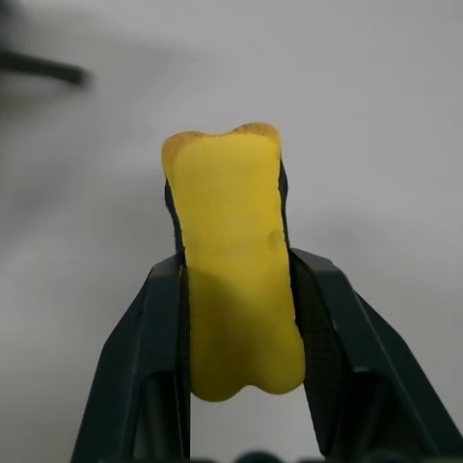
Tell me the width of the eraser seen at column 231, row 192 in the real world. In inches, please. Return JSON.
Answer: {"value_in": 0.9}
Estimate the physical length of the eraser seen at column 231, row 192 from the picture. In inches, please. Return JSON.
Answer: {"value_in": 2.3}
